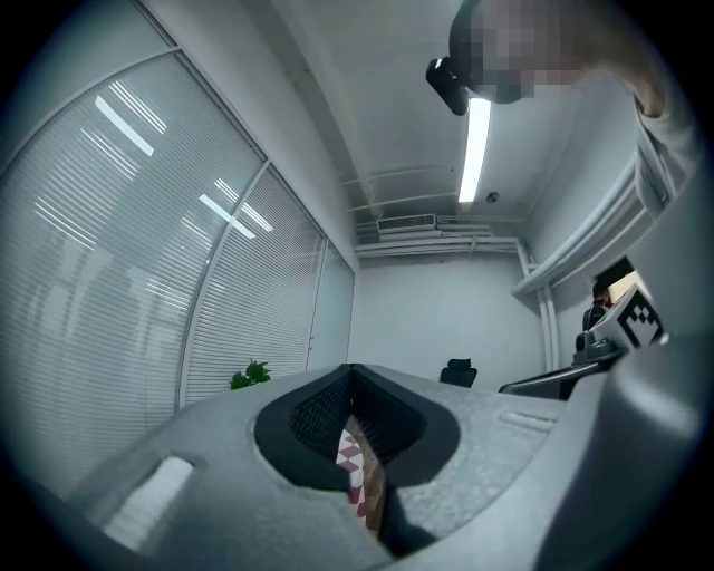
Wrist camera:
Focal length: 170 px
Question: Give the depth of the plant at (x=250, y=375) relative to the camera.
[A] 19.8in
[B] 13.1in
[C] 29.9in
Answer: C

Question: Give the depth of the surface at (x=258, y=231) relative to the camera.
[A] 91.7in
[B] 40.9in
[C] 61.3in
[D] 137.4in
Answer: B

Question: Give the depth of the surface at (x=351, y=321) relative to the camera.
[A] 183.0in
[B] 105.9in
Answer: B

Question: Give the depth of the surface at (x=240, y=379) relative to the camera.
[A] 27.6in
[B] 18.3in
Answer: A

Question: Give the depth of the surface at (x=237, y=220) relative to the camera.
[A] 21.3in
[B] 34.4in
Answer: B

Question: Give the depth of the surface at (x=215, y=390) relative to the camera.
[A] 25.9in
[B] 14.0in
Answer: A

